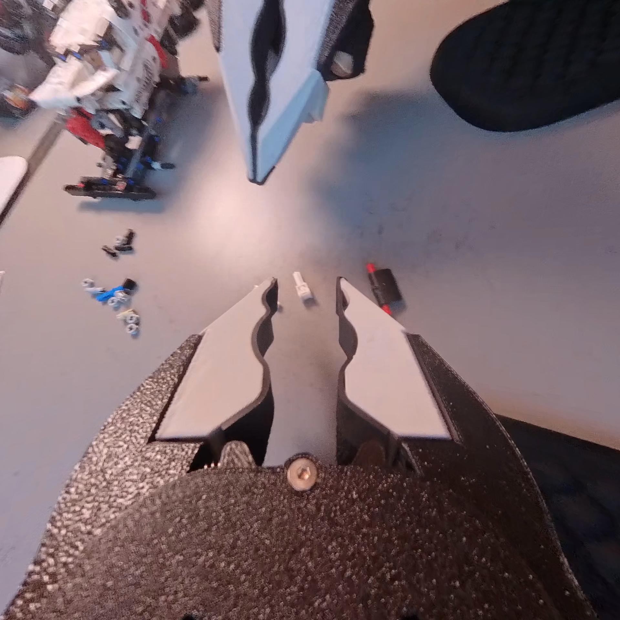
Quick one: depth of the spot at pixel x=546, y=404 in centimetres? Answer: I'd estimate 13.7 cm.
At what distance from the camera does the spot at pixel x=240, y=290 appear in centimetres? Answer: It's about 19.6 cm away.
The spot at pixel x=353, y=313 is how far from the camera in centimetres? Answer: Close to 10.7 cm.
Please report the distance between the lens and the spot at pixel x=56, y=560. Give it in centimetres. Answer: It's 4.3 cm away.
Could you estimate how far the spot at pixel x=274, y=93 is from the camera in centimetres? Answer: Depth: 14.0 cm.
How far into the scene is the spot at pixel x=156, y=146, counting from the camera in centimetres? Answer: 25.7 cm, roughly.
